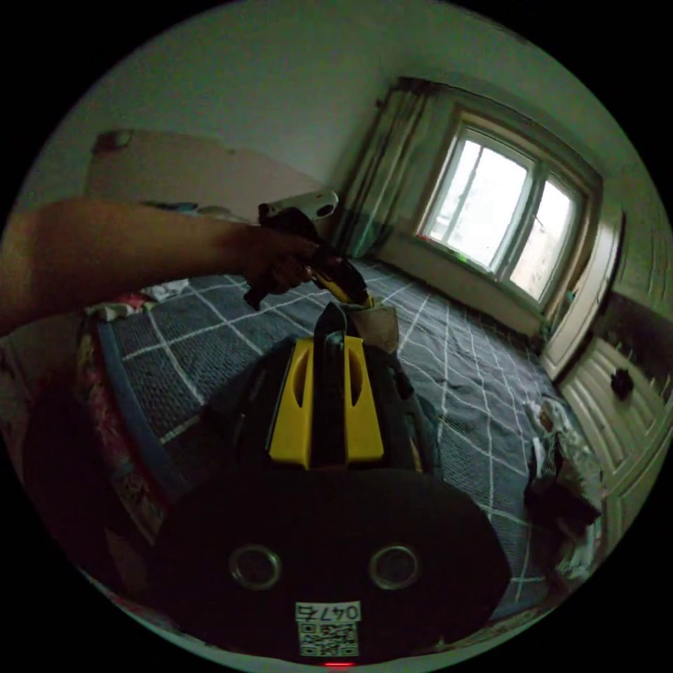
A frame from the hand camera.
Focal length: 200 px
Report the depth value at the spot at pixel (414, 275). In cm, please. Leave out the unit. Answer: 232.2
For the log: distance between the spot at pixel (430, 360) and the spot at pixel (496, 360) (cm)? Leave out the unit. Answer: 81.6
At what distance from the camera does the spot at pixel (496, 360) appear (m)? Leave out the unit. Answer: 1.229
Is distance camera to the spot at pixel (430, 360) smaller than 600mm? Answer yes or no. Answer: No.
